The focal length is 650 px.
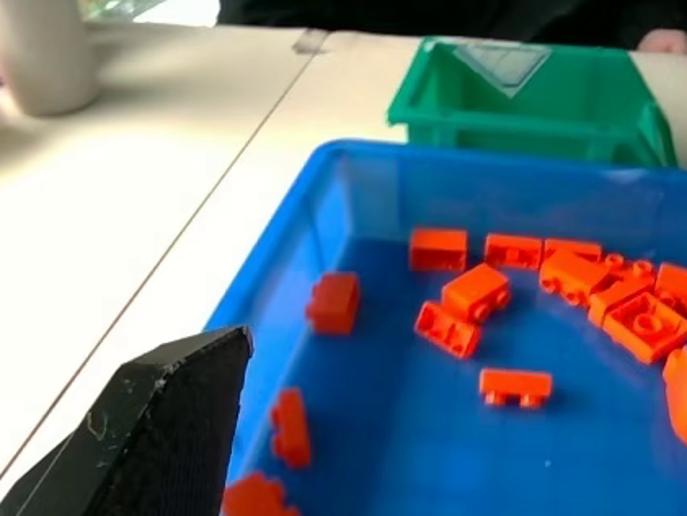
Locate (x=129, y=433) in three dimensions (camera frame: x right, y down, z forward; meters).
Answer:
(-0.021, 0.018, 0.066)

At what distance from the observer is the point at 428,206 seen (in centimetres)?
35.9

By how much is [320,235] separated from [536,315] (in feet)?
0.389

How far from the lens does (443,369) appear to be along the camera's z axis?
295 millimetres

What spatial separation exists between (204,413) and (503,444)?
0.676 ft

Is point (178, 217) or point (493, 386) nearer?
point (493, 386)

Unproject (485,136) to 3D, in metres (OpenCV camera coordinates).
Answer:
(0.077, -0.066, 0.347)

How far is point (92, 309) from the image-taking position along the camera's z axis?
35.2 centimetres

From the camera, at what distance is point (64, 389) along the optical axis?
30.6cm

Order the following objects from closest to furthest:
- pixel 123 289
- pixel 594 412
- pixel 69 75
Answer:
pixel 594 412
pixel 123 289
pixel 69 75

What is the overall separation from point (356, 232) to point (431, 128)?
0.243ft

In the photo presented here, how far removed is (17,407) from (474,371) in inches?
8.21

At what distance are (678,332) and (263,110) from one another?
372 mm

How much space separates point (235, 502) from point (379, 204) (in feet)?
0.616

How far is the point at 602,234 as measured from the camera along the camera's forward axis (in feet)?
1.116

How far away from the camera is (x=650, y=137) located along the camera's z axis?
1.245 ft

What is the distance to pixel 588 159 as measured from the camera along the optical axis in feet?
1.092

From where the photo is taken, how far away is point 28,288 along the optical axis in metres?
0.374

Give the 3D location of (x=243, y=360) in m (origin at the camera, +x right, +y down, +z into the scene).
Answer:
(-0.015, 0.016, 0.100)

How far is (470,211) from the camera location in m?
0.354

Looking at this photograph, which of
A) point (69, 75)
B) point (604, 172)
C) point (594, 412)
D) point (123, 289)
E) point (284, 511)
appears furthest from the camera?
point (69, 75)

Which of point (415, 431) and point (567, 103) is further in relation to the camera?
point (567, 103)

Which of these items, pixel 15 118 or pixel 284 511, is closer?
pixel 284 511
